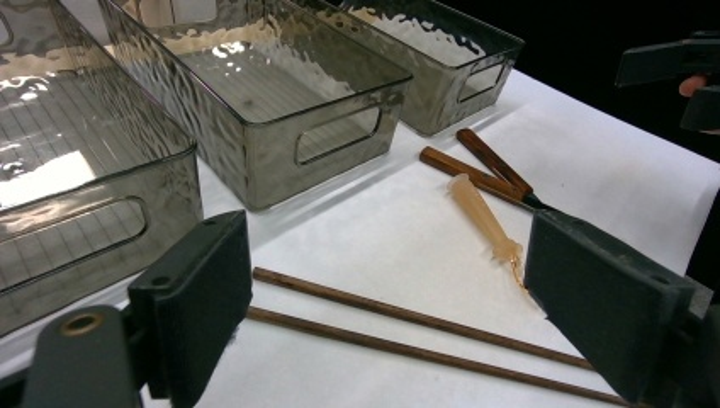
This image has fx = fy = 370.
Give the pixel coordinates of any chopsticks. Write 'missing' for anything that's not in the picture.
405,349
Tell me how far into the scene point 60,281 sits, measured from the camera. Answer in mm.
roughly 181 millimetres
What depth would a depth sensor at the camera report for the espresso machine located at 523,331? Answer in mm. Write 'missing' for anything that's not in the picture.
missing
